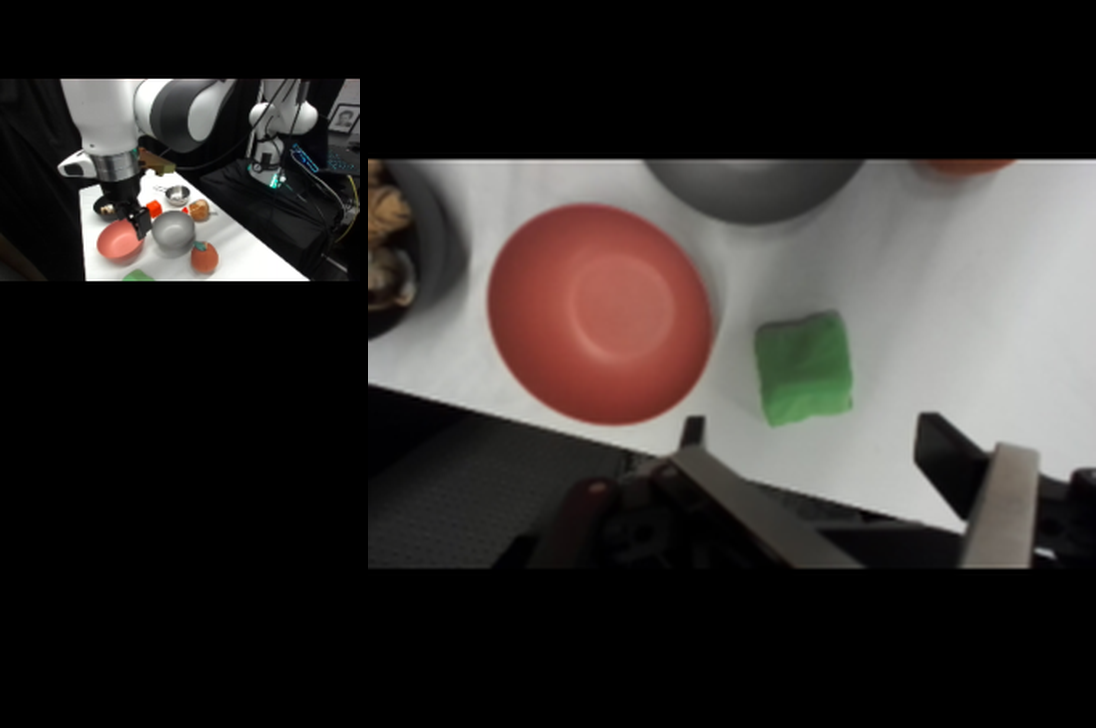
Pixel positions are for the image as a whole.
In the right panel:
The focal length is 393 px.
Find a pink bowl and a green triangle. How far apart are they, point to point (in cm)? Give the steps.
Pink bowl: at (600, 313), depth ≈ 36.1 cm
Green triangle: at (804, 369), depth ≈ 32.7 cm
Difference across the image ≈ 18.9 cm
Depth difference = 36.1 - 32.7 = 3.4 cm
Straight-line distance = √(difference across the image² + depth difference²) = √(18.9² + 3.4²) = 19.2 cm
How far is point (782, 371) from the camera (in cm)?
32.8
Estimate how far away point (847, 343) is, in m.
0.34
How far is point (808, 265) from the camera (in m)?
0.34
